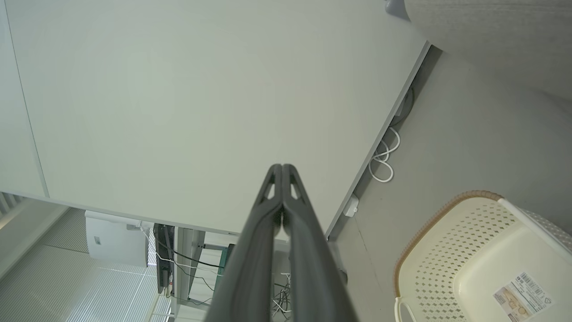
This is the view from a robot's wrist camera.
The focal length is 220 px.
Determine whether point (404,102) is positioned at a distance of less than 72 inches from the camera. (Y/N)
Y
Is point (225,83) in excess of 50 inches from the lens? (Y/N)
N
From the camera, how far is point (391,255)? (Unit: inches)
The z-distance from the camera to point (391,255) is 27.2 inches.
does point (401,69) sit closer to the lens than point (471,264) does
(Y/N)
N
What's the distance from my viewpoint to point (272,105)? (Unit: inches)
Relative to the camera, point (272,105) sits at a depth of 27.3 inches.
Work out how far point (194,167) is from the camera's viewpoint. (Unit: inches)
The camera is separated from point (194,167) by 31.2 inches.
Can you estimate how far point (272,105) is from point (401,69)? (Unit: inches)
Between point (401,69) and point (272,105), the distance is 16.4 inches.
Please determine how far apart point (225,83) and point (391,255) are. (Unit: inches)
Straight-line distance, point (225,83) to point (391,255): 29.5 inches.
